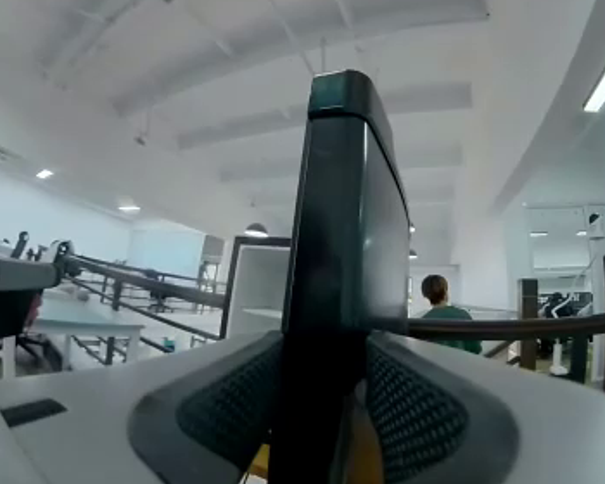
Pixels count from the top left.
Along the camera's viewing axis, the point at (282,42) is 2.6 m out.
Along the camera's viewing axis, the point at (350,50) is 2.6 m out.
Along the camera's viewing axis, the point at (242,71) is 2.9 m out.
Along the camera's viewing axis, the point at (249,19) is 2.3 m out.
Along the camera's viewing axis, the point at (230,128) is 4.7 m out.
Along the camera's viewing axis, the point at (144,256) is 7.1 m out.
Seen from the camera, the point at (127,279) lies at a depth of 1.9 m.
